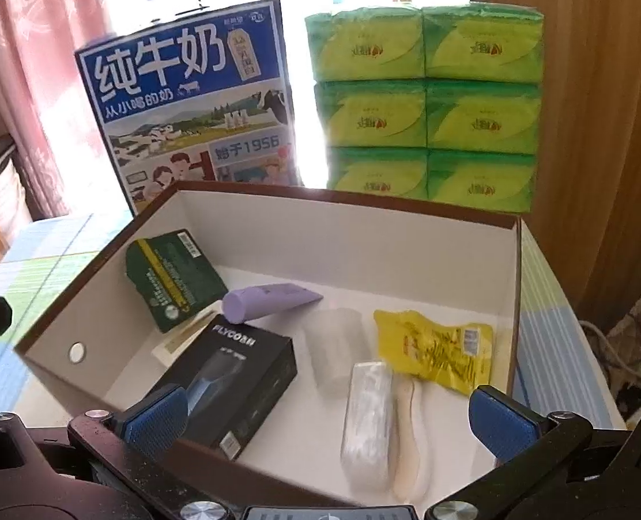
In terms of distance to the camera, which is greater: the milk carton at pixel 191,100 or the black shaver box at pixel 228,385?
Answer: the milk carton
Which of the two, pixel 490,86 or pixel 431,174, is further from the camera?
Answer: pixel 431,174
depth from camera for pixel 19,194
Measure in millimeters.
Answer: roughly 1329 mm
Give me the range from the camera to the brown box at pixel 353,221. Measure in millimeters.
Answer: roughly 387 mm
Which is further into the scene, pixel 7,54 or pixel 81,183?
Answer: pixel 81,183
So which is further, pixel 304,111 or pixel 598,274?
Answer: pixel 598,274
Distance of the milk carton at pixel 191,100 relative to the brown box at pixel 353,221 in millimeters?
Answer: roughly 232 mm
What's the 3D distance pixel 598,274 to the black shaver box at pixel 228,385 in millimeters?
Answer: roughly 778 mm
